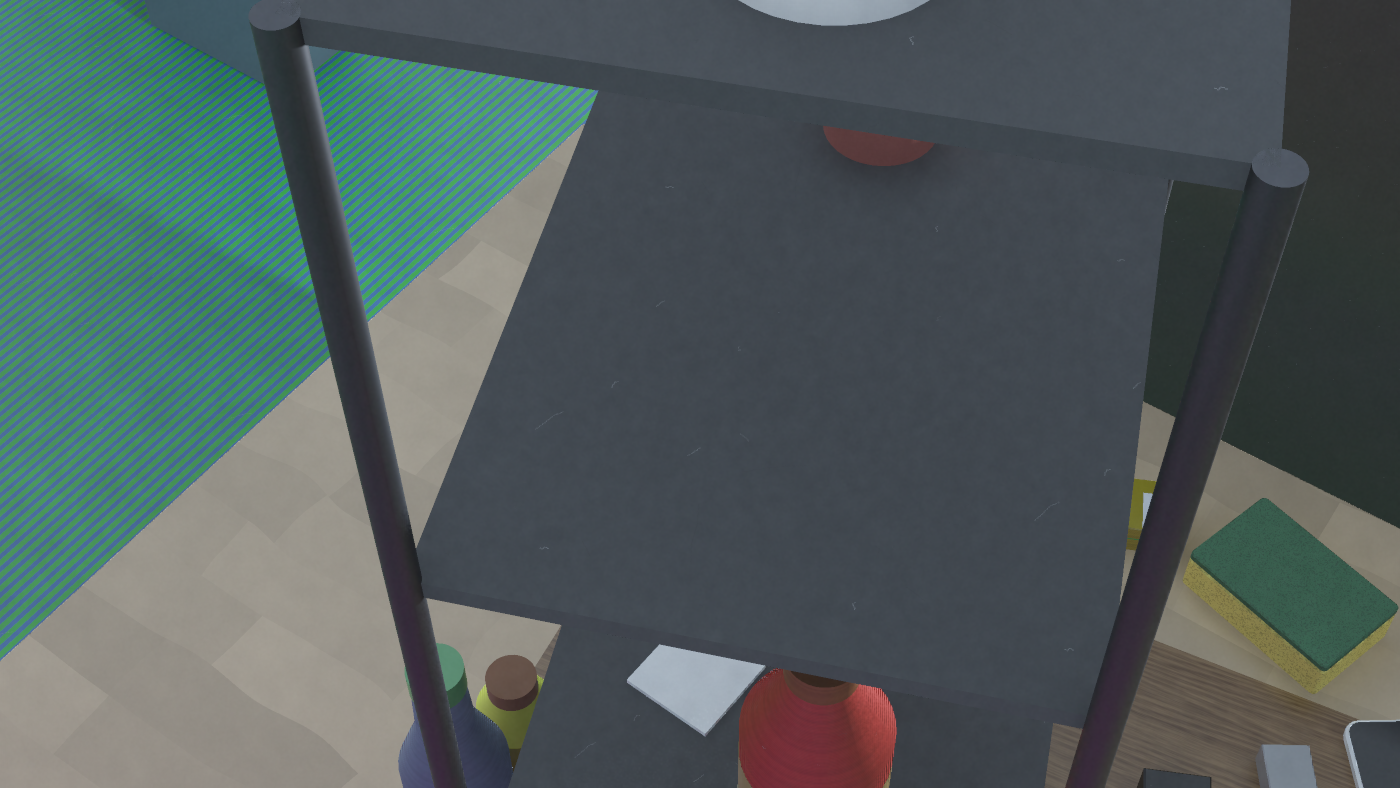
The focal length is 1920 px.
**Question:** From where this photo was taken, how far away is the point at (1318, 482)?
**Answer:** 1.52 meters.

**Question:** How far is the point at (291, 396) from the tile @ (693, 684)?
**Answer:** 0.56 meters.

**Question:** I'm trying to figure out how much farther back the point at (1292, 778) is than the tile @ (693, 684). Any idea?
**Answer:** 0.23 meters.

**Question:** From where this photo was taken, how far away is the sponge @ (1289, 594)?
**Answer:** 1.22 meters.

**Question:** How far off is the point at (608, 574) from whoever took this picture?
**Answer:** 0.67 meters.

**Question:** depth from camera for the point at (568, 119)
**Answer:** 2.52 meters.

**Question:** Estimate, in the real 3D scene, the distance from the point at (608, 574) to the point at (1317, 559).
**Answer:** 0.72 meters.

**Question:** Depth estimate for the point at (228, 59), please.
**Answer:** 2.58 meters.

